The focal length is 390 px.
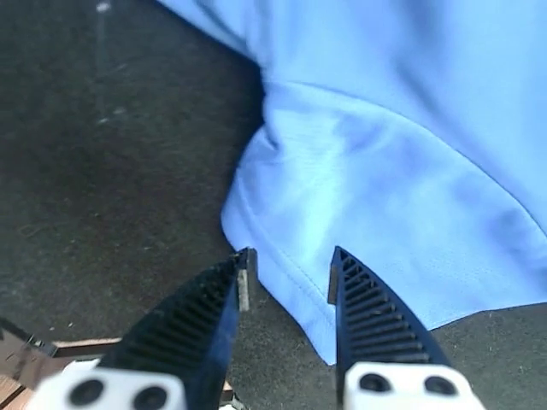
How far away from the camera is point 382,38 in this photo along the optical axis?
0.133 m

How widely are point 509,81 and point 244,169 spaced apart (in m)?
0.100

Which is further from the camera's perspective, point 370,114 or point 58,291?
point 58,291

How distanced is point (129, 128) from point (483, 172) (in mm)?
140

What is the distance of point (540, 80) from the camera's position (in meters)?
0.134

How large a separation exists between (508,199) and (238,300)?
114mm

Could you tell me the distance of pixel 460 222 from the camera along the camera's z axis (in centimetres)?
16.5

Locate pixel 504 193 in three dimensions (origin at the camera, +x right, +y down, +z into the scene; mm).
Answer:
(93, -2, 154)

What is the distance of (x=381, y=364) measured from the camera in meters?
0.083

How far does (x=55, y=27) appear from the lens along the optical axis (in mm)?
143

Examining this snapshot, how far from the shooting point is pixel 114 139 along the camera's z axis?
158 mm

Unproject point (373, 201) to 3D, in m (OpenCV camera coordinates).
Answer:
(0.044, 0.001, 0.164)

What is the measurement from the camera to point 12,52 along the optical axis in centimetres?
14.9

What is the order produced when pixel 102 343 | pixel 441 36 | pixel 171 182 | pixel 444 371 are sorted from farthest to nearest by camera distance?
pixel 102 343, pixel 171 182, pixel 441 36, pixel 444 371

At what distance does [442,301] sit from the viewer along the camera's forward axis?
18.0cm

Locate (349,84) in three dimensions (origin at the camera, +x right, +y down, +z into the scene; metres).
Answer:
(0.029, -0.041, 0.141)

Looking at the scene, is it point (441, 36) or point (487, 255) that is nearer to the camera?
point (441, 36)

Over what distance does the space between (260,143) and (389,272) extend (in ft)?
0.275

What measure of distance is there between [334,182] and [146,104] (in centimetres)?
8.1

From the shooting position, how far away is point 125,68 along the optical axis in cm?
14.5

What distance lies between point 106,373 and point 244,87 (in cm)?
10.7

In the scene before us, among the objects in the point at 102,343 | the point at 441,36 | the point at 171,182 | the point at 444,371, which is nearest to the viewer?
the point at 444,371

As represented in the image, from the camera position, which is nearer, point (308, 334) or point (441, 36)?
point (441, 36)
